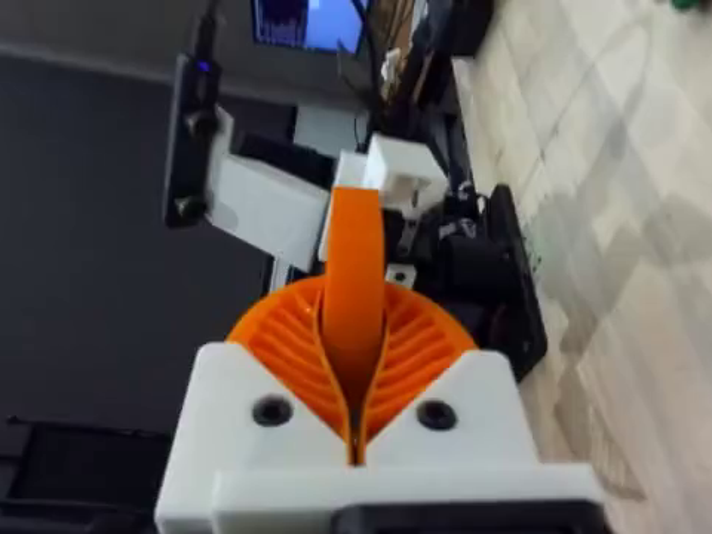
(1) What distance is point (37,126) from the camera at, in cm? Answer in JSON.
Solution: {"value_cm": 264.4}
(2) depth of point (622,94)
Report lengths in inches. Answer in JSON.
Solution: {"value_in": 15.4}
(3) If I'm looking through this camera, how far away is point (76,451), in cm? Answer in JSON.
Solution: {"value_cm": 176.9}
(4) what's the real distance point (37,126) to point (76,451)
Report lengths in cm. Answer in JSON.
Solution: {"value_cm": 171.4}
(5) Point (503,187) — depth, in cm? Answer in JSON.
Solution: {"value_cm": 56.0}
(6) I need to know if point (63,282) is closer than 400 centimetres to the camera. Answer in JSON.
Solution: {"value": true}
